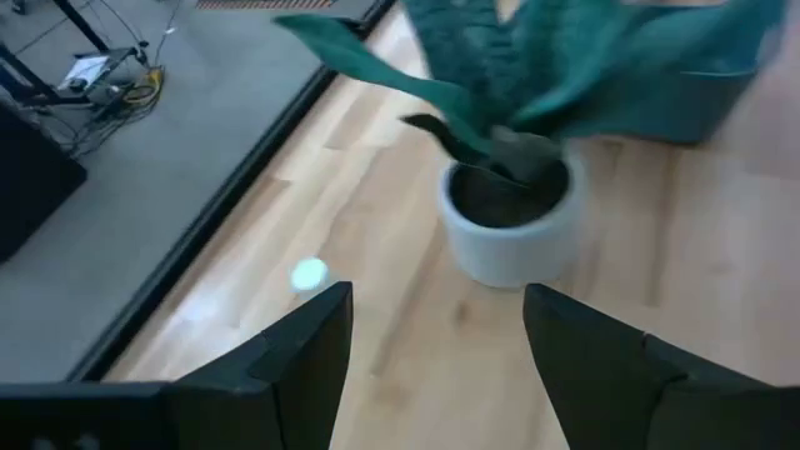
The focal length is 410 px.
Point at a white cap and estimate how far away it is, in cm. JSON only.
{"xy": [309, 274], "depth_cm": 28.8}
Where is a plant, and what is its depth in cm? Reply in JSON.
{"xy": [529, 73], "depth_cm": 23.3}
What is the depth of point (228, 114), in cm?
214.4
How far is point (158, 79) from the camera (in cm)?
258.5
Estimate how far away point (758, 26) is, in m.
0.328
